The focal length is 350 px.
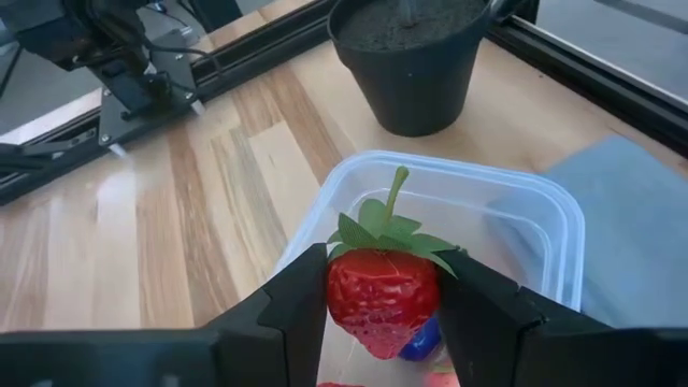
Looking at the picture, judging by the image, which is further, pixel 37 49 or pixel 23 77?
pixel 23 77

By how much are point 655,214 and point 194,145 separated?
40.2cm

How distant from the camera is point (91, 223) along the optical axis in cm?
35.6

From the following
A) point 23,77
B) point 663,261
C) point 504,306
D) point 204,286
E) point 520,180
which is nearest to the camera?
point 504,306

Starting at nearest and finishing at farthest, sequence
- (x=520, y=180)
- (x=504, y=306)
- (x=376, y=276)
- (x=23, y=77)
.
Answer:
(x=504, y=306)
(x=376, y=276)
(x=520, y=180)
(x=23, y=77)

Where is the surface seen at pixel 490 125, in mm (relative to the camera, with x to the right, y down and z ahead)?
(123, -60, 297)

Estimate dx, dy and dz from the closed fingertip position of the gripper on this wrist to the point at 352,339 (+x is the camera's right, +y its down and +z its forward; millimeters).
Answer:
(-7, 73, 114)

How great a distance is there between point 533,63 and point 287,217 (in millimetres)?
266

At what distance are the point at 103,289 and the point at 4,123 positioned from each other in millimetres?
3188

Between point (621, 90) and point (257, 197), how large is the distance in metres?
0.305

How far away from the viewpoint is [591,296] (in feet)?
0.606

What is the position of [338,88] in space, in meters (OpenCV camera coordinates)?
(-0.009, -0.116, 0.380)

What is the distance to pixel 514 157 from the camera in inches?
10.72

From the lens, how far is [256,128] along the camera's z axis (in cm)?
37.6

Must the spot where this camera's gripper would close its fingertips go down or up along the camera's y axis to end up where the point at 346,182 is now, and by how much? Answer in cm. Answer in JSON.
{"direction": "up", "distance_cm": 2.6}

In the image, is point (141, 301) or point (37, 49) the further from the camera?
point (37, 49)

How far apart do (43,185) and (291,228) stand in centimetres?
34.9

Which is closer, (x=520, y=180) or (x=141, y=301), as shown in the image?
(x=520, y=180)

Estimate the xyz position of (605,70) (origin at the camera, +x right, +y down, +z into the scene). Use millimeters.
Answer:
(206, -100, 275)

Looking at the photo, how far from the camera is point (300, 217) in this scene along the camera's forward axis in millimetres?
292

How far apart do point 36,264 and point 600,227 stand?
47.7 cm

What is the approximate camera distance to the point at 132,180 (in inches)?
14.97

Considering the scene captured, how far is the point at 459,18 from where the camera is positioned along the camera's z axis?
9.99 inches

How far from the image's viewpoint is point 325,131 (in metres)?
0.346

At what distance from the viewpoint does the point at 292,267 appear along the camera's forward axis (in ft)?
0.281

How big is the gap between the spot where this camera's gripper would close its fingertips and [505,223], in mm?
108

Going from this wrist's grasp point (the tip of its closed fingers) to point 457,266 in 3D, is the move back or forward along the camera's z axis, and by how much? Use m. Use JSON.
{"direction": "back", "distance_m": 0.023}
